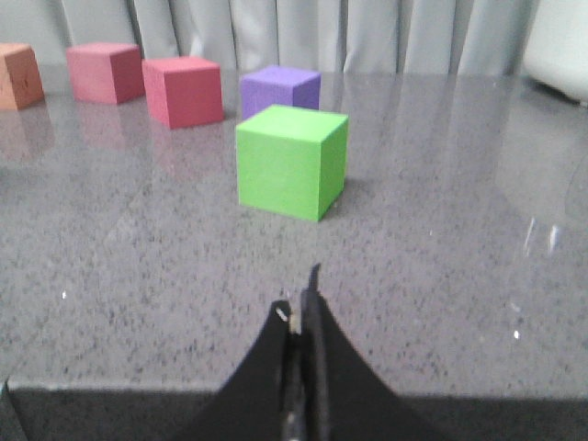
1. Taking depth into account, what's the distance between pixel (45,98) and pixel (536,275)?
558 mm.
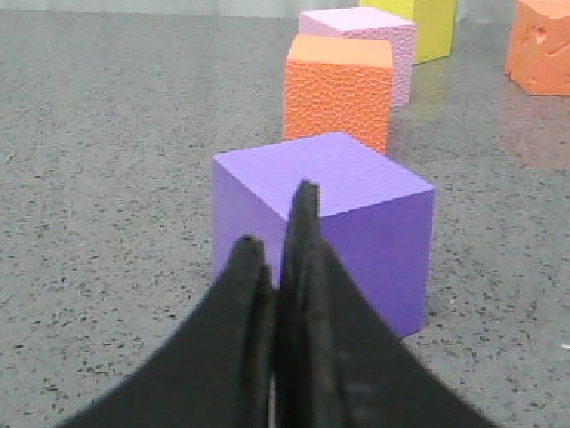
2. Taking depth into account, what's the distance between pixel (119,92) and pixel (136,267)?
240 mm.
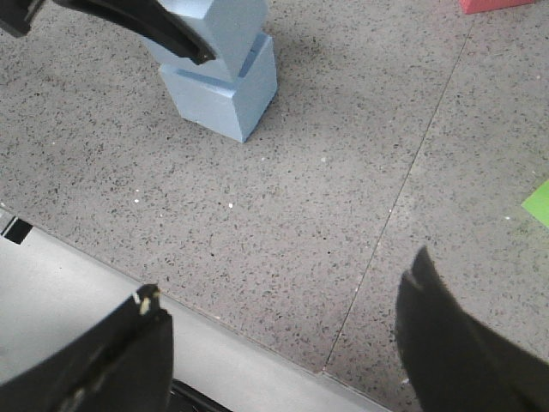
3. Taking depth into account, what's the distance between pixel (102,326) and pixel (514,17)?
412 mm.
